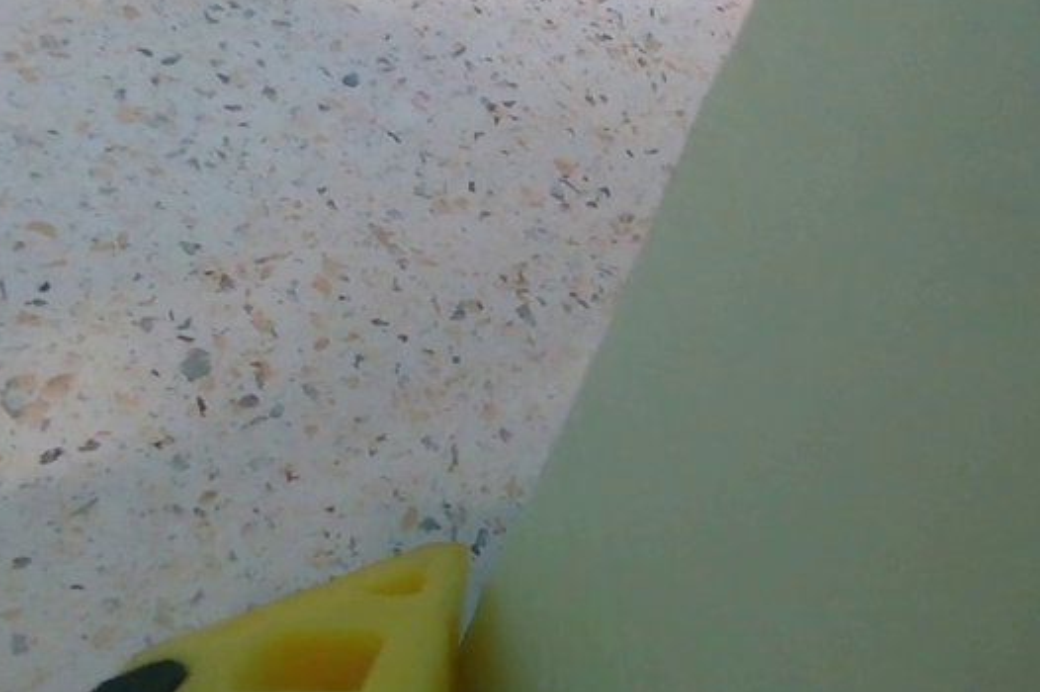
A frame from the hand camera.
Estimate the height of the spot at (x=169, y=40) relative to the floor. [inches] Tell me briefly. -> It's 0.0 inches up.
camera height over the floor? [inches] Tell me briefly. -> The camera is at 4.7 inches.
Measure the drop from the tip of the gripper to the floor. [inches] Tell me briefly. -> The tips are 1.0 inches up.
